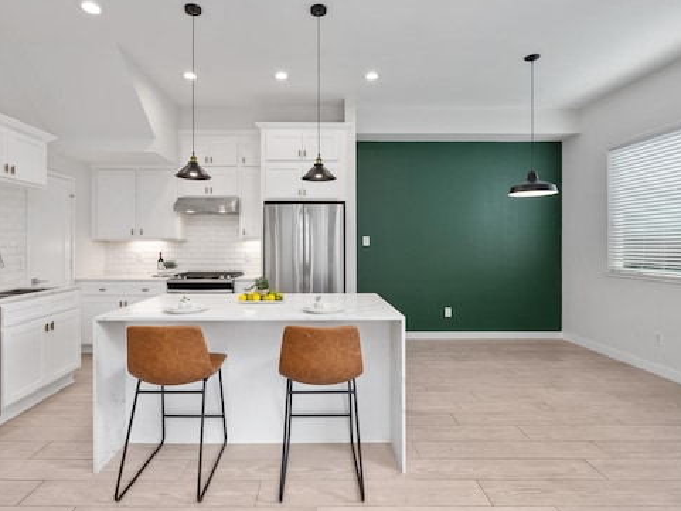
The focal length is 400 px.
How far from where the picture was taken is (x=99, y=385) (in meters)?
2.28

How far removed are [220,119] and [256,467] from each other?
13.5ft

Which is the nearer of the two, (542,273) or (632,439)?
(632,439)

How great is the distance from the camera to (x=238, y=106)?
16.1 feet

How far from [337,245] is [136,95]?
8.43ft

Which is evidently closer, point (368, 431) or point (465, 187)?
point (368, 431)

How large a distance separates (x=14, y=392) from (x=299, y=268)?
8.84 ft

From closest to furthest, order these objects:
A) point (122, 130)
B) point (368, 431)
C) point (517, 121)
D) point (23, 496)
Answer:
point (23, 496) → point (368, 431) → point (122, 130) → point (517, 121)

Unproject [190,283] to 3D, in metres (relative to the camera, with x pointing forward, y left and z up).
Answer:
(4.44, 1.73, -0.32)

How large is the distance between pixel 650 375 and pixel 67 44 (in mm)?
6268

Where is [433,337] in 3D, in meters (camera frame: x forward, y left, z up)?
(5.48, -1.24, -1.10)

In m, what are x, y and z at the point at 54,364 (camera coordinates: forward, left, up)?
(3.25, 2.45, -0.93)

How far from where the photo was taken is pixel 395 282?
17.8 feet

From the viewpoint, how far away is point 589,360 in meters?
4.71

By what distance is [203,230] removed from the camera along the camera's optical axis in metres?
5.10

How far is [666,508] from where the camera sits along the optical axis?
2134 mm

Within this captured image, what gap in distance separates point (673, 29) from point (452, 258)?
3.09m

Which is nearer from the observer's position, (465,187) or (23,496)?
(23,496)

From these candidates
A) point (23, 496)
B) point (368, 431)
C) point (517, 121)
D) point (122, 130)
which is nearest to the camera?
point (23, 496)

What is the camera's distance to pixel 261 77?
399 centimetres

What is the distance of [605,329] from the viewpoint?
195 inches

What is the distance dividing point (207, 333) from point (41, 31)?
9.31 feet

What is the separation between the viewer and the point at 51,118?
13.0 ft
